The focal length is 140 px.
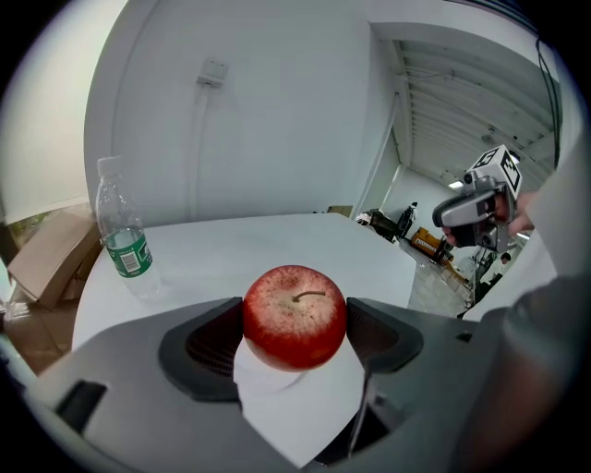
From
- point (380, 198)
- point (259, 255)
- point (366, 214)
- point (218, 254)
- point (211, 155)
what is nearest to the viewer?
point (218, 254)

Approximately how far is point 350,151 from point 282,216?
884 millimetres

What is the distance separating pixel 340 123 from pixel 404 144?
291.2cm

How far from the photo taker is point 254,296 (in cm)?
7.5

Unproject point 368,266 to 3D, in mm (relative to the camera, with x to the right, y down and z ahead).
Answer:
(259, 115, 457)

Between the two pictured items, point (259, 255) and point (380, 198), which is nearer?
point (259, 255)

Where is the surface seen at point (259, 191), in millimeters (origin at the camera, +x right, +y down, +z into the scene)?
(-170, -201, 630)

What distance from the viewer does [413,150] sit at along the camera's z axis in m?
2.504

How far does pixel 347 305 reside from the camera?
0.079 m

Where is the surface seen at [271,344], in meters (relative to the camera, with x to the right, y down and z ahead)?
(-0.013, 0.057, 0.060)

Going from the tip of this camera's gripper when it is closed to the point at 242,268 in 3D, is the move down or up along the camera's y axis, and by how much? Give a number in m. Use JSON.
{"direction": "down", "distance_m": 0.026}

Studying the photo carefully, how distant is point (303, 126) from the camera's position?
59.5 cm

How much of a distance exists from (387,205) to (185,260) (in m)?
5.218

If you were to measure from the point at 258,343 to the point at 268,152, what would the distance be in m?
0.652

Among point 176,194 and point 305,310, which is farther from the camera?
point 176,194

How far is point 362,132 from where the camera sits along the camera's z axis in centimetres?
100.6

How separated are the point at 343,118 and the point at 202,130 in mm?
866

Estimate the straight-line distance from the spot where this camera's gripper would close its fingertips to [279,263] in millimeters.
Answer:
253

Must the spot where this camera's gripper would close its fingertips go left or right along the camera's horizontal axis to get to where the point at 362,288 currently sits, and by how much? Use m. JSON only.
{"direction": "right", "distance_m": 0.176}

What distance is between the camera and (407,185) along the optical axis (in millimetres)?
3455

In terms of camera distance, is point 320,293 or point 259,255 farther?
point 259,255

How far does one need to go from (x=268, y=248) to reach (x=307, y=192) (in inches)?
23.47

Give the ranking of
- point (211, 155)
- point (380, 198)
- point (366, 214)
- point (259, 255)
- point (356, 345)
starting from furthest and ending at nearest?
point (380, 198) > point (366, 214) > point (211, 155) > point (259, 255) > point (356, 345)

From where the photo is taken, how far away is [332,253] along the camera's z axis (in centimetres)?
47.0

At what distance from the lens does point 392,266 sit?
19.86 inches

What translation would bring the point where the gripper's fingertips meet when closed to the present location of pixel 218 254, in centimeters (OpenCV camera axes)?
(-20.1, -0.3, 20.9)

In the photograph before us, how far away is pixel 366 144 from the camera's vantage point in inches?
45.54
